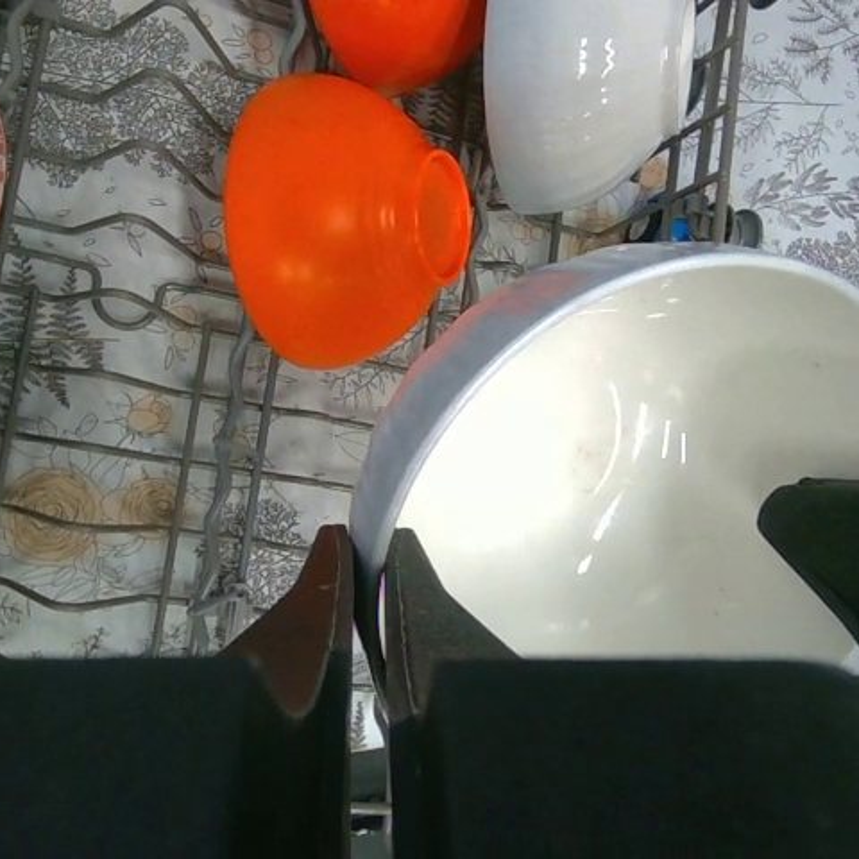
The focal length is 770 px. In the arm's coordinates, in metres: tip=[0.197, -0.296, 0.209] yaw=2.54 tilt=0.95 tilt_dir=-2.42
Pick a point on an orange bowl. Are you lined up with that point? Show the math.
Orange bowl: at (346, 197)
Where the gripper would land if lowered vertically: (239, 494)
Gap right in the image: about 0.022 m
Gap up in the image: about 0.102 m
Image right, in the arm's axes = (cos(yaw), sin(yaw)) = (cos(2.54), sin(2.54)) = (-0.824, 0.566)
Image up, in the arm's axes = (-sin(yaw), cos(yaw)) = (-0.566, -0.824)
Move = gap right * image right + gap up * image up = 0.022 * (-0.824, 0.566) + 0.102 * (-0.566, -0.824) = (-0.076, -0.072) m
Goal = tip + move = (0.197, -0.296) + (-0.076, -0.072) = (0.121, -0.368) m
Distance to move = sqrt((-0.076)^2 + (-0.072)^2) = 0.105 m
Lined up (within 0.02 m)? 0.105 >= 0.02, so no
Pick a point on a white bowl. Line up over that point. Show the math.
White bowl: at (673, 376)
Where the gripper would land if lowered vertically: (239, 494)
Gap right in the image: about 0.072 m
Gap up in the image: about 0.034 m
Image right, in the arm's axes = (cos(yaw), sin(yaw)) = (cos(2.54), sin(2.54)) = (-0.824, 0.566)
Image up, in the arm's axes = (-sin(yaw), cos(yaw)) = (-0.566, -0.824)
Move = gap right * image right + gap up * image up = 0.072 * (-0.824, 0.566) + 0.034 * (-0.566, -0.824) = (-0.079, 0.013) m
Goal = tip + move = (0.197, -0.296) + (-0.079, 0.013) = (0.118, -0.283) m
Distance to move = sqrt((-0.079)^2 + 0.013^2) = 0.080 m
Already lined up (within 0.02 m)? 0.080 >= 0.02, so no
